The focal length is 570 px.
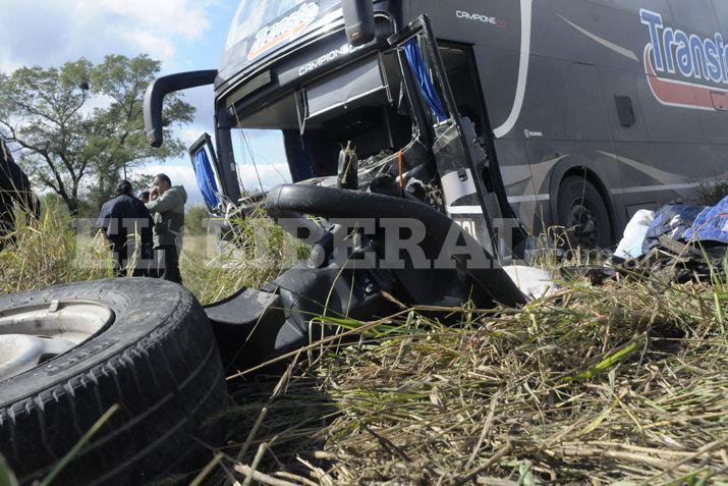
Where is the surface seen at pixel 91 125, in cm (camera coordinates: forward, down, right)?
(3162, -648, -1511)

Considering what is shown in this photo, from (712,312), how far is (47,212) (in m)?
3.66

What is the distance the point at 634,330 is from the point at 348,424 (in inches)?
35.1

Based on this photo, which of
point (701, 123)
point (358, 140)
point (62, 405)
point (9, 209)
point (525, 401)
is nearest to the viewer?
point (62, 405)

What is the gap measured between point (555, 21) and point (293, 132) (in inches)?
115

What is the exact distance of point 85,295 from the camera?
188cm

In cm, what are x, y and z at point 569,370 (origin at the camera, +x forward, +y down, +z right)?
(144, 32, 52)

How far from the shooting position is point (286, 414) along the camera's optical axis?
154cm

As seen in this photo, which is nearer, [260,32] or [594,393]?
[594,393]

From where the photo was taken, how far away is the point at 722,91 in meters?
8.34

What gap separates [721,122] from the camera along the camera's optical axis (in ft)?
26.5

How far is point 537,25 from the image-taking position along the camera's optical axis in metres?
5.43

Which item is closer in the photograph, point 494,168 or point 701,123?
point 494,168

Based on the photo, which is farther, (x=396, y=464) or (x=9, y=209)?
(x=9, y=209)

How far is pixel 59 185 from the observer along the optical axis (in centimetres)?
2925

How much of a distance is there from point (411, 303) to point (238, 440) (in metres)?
0.77

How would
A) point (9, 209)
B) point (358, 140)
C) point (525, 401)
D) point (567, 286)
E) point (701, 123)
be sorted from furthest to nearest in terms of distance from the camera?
1. point (701, 123)
2. point (358, 140)
3. point (9, 209)
4. point (567, 286)
5. point (525, 401)

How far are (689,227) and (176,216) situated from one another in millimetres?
5106

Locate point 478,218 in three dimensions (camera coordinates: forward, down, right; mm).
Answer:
(3996, -171, 798)

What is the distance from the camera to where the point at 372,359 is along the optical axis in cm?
175

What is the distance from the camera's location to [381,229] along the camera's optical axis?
1835mm

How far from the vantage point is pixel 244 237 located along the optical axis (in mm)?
3219

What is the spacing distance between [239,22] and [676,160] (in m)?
5.35
